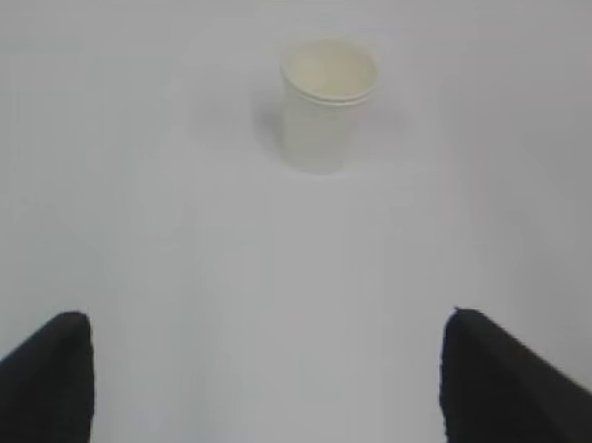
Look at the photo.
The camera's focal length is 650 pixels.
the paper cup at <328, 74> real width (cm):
6
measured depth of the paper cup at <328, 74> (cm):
49
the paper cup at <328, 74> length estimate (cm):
10
